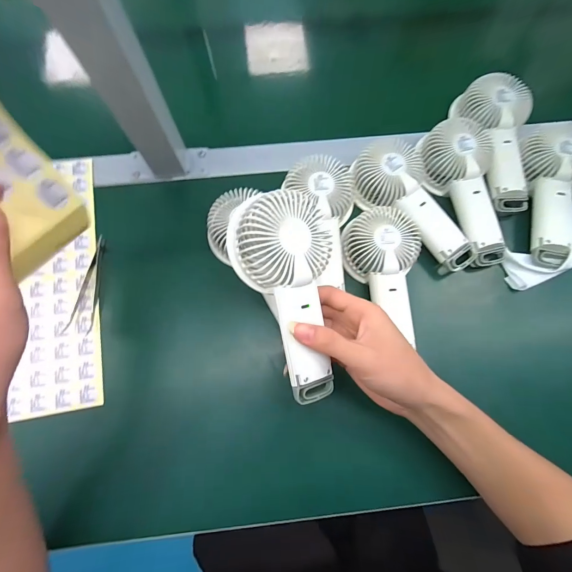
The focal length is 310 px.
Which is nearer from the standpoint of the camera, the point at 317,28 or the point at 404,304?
the point at 404,304

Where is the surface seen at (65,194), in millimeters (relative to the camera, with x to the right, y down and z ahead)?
(-184, -75, 266)

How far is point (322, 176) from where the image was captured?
1.165 ft

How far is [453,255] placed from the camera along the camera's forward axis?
350 millimetres

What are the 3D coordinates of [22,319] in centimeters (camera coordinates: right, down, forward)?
(-18.4, 2.5, 21.9)

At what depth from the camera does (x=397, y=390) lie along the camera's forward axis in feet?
0.789

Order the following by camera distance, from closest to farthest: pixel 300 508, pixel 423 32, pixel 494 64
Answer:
pixel 300 508
pixel 494 64
pixel 423 32

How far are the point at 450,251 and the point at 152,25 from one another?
2.125ft

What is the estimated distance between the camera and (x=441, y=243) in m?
0.354

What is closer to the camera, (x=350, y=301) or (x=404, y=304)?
(x=350, y=301)

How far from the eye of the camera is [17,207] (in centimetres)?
23.6

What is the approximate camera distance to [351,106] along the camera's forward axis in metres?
1.505

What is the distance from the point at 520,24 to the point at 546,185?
1016 millimetres

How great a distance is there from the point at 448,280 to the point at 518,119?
0.701 feet

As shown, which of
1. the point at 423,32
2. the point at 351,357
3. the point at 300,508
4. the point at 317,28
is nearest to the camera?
the point at 351,357

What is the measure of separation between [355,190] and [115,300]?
1.044 feet

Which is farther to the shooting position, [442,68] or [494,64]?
[442,68]

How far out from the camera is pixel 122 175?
0.404 m

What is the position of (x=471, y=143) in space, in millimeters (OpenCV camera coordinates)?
(218, -164, 368)

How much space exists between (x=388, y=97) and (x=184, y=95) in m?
1.094

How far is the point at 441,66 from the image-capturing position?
4.015 feet

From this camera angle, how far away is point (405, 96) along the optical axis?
4.537 ft

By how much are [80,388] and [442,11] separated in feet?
5.188
